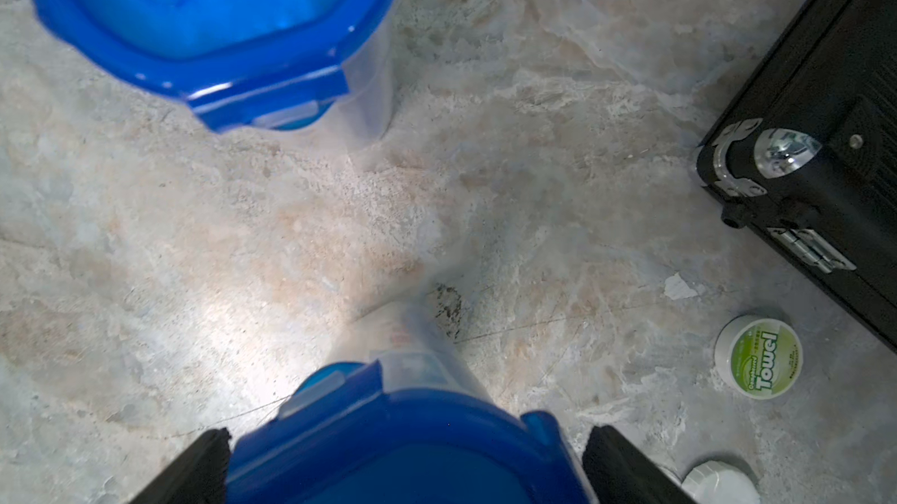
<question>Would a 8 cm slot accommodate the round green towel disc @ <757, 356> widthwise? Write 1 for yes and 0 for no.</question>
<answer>1</answer>
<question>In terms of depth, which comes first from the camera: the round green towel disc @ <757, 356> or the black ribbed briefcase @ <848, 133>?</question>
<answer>It looks like the black ribbed briefcase is nearer.</answer>
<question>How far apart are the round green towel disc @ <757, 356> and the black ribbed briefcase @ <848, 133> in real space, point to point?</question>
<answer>Roughly 128 mm.</answer>
